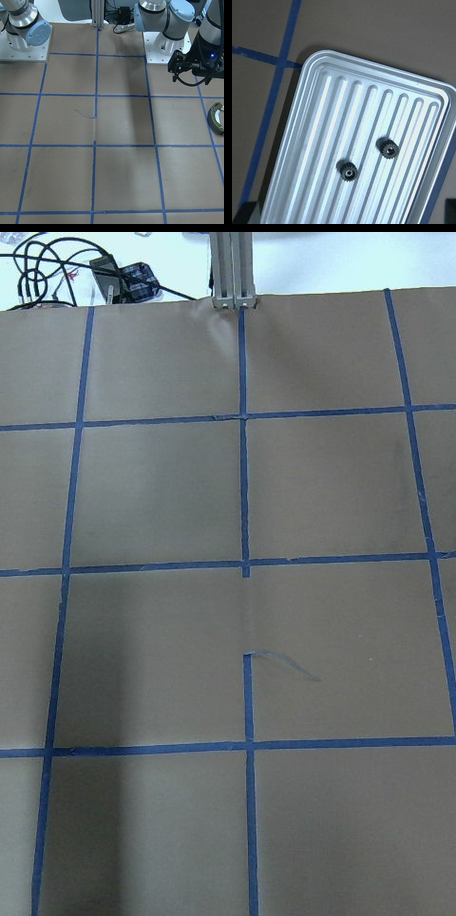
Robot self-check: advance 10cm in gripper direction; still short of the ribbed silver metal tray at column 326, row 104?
Yes

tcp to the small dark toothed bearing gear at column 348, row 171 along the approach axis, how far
Approx. 21.6cm

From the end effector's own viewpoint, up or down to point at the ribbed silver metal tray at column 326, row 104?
Up

